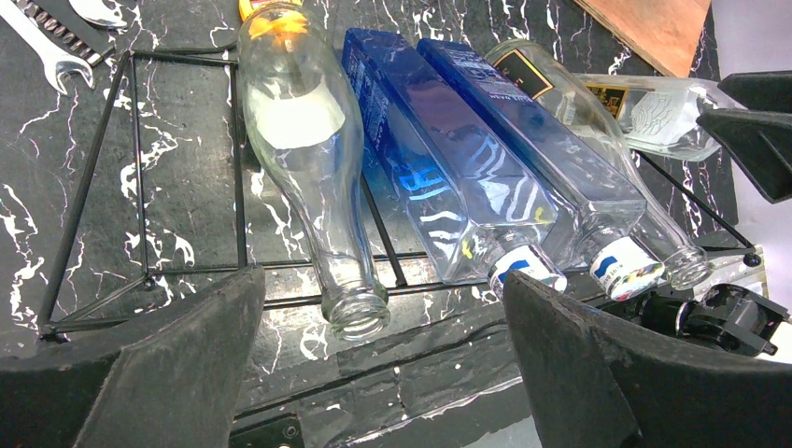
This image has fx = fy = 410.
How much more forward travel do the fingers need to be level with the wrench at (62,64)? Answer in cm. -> 23.2 centimeters
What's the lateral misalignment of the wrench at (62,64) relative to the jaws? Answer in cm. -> left: 26.7 centimeters
